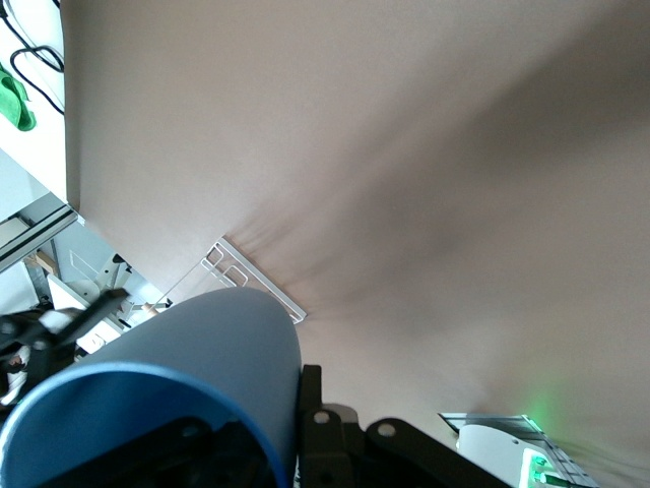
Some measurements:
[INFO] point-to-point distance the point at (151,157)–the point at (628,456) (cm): 87.8
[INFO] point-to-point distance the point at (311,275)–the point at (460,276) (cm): 26.3
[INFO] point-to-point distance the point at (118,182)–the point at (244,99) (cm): 47.5
